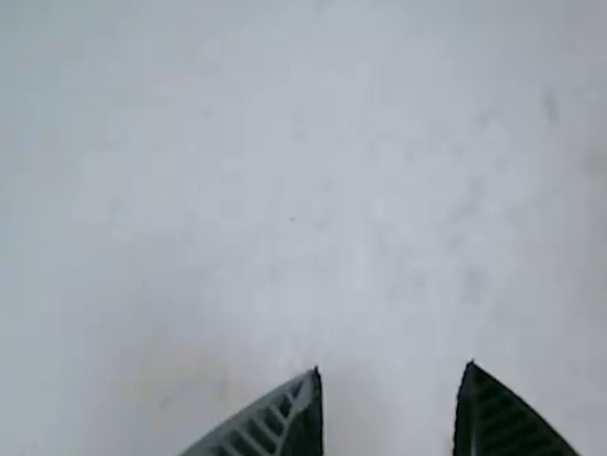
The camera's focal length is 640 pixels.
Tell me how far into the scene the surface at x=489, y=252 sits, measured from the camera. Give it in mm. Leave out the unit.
198

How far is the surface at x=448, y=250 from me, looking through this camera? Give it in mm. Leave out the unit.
203

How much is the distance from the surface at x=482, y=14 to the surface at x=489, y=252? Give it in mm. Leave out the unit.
102

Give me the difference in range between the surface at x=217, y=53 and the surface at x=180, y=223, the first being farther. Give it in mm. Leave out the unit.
39

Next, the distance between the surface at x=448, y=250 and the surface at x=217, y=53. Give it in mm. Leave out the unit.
138

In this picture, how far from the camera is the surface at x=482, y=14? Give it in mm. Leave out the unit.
247

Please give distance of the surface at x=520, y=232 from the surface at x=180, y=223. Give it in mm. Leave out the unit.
121

